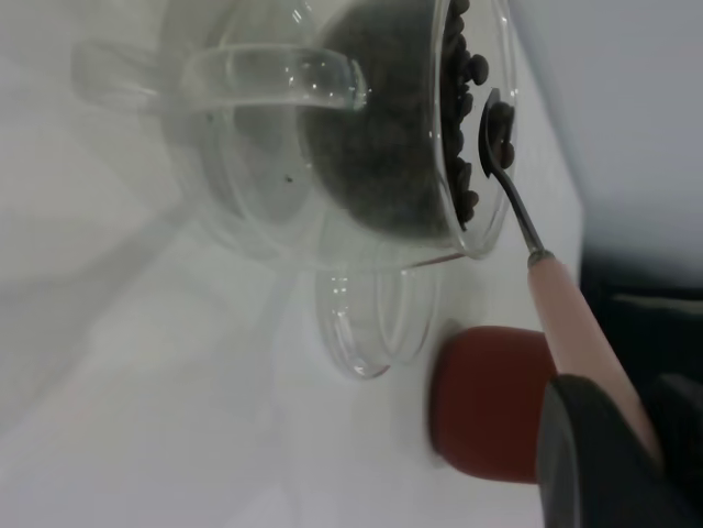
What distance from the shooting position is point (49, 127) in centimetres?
16.6

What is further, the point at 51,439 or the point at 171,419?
the point at 171,419

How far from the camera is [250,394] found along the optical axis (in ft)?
0.803

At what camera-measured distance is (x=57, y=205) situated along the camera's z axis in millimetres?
169

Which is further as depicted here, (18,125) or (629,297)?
(629,297)

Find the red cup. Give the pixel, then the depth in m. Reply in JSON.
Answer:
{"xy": [488, 400], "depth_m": 0.378}

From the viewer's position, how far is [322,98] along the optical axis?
166mm

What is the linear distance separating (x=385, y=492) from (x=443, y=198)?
22.2 cm

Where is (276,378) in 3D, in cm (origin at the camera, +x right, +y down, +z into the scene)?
(-3.2, 4.1, 25.9)

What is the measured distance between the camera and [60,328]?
0.171 meters

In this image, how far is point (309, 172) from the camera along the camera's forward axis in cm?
20.4

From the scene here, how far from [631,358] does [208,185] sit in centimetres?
94.5

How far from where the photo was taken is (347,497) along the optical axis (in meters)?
0.317

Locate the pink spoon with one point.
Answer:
(571, 320)

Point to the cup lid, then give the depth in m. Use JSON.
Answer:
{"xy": [374, 320], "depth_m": 0.333}

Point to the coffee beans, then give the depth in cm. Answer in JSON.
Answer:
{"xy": [468, 99], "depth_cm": 23.1}

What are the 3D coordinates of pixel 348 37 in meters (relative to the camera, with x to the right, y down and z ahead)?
(-0.003, -0.065, 0.188)

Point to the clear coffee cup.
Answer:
[275, 165]

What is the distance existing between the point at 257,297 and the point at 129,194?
0.231 ft

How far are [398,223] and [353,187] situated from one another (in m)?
0.017

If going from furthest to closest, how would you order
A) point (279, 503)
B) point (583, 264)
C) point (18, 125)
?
point (583, 264)
point (279, 503)
point (18, 125)

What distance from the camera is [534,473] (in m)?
0.371
